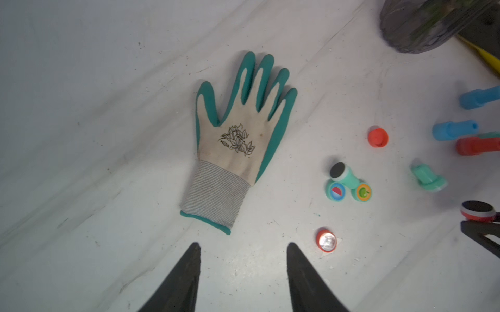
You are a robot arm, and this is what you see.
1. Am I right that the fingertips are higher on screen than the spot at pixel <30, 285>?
Yes.
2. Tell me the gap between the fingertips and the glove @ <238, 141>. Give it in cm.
About 15.6 centimetres.
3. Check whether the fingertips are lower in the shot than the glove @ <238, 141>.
Yes.
